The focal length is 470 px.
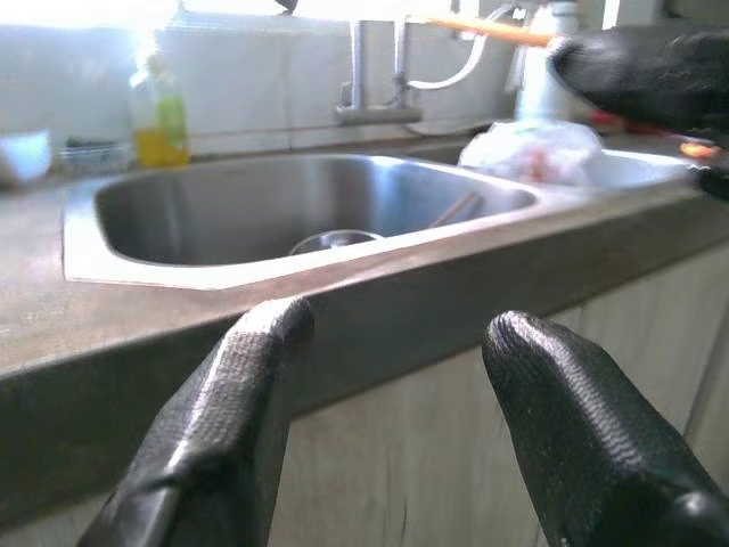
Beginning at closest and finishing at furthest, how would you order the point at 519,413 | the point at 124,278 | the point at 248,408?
the point at 248,408 → the point at 519,413 → the point at 124,278

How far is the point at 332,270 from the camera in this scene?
0.287 m

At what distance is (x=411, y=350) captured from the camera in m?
0.313

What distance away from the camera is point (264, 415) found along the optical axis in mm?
65

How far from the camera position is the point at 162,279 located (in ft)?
0.909

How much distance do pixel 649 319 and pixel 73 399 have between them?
0.598 m

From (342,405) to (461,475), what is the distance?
203 millimetres

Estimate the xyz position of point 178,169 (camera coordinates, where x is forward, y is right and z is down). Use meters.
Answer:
(0.681, -0.282, -0.153)

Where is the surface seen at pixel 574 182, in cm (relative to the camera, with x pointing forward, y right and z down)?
(62.5, 28.0, -12.2)

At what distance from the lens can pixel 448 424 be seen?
0.412 metres

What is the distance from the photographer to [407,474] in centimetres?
40.8

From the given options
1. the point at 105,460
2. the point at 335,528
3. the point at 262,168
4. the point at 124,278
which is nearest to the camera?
the point at 105,460

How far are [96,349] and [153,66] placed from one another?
0.561 metres

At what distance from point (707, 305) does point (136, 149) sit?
86.4 cm

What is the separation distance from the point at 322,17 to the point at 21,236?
67.8 cm

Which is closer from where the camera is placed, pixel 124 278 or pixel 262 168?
pixel 124 278

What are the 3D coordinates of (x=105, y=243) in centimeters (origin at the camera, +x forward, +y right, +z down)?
(35.1, -20.1, -2.2)

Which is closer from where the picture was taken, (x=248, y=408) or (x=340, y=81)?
(x=248, y=408)

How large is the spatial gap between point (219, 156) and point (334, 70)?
0.263 meters

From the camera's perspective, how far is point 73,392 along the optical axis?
20.3 cm

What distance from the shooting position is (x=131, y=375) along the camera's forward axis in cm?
21.4

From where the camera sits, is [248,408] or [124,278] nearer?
[248,408]

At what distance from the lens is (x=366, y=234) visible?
2.468 feet
